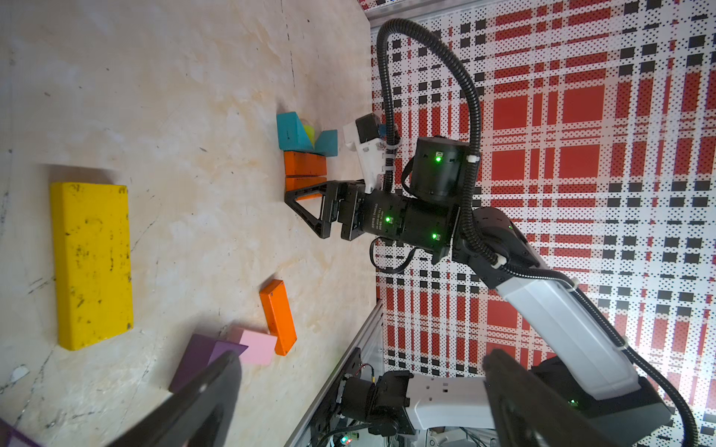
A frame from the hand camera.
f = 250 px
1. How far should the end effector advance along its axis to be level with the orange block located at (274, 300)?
About 16.1 centimeters, forward only.
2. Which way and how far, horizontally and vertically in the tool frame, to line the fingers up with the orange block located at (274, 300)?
The alignment correction needed for the orange block located at (274, 300) in the gripper's frame is 10.1 centimeters to the left and 12.2 centimeters down.
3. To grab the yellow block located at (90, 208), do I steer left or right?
Left, that's it.
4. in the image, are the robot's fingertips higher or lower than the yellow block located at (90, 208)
In the image, the robot's fingertips appear lower than the yellow block located at (90, 208).
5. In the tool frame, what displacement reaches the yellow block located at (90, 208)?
It's 15.6 centimeters to the left, 2.8 centimeters up and 7.0 centimeters forward.
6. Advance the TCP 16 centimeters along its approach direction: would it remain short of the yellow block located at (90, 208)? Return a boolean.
False
